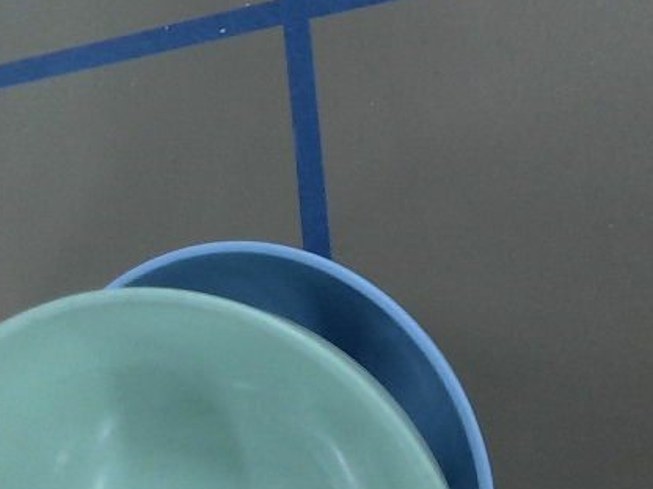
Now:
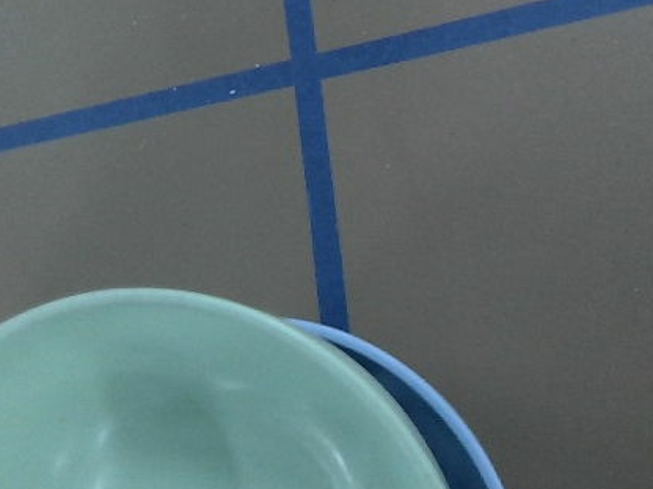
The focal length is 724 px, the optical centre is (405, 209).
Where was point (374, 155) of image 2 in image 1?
[360, 93]
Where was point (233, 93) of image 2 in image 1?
[223, 32]
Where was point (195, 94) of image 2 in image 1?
[186, 33]
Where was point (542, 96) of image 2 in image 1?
[525, 35]
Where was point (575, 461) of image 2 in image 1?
[547, 389]
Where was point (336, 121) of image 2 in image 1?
[324, 59]
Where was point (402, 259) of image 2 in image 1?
[385, 194]
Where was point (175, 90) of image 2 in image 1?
[166, 28]
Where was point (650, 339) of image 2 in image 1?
[624, 272]
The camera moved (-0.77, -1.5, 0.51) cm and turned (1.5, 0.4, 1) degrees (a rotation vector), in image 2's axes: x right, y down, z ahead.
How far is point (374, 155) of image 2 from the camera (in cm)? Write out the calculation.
In image 1: (360, 93)
Lens distortion: small
With the camera's turn undone = (360, 93) rotated by (-1.5, -0.4, -1) degrees = (353, 113)
Disparity in y = 113 - 155 = -42 px
Pixels from centre = 113 - 209 = -96 px
Depth = (focal length × move down - pixels from centre × move ahead) / disparity = (724 × (-1.5) - (-96) × 0.51) / (-42) = (-1086 - (-48.96)) / (-42) = -1037.04 / (-42) = 24.7 cm
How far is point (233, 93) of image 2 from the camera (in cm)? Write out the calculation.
In image 1: (223, 32)
Lens distortion: small
With the camera's turn undone = (223, 32) rotated by (-1.5, -0.4, -1) degrees = (216, 55)
Disparity in y = 55 - 93 = -38 px
Pixels from centre = 55 - 209 = -154 px
Depth = (focal length × move down - pixels from centre × move ahead) / disparity = (724 × (-1.5) - (-154) × 0.51) / (-38) = (-1086 - (-78.54)) / (-38) = -1007.46 / (-38) = 26.5 cm
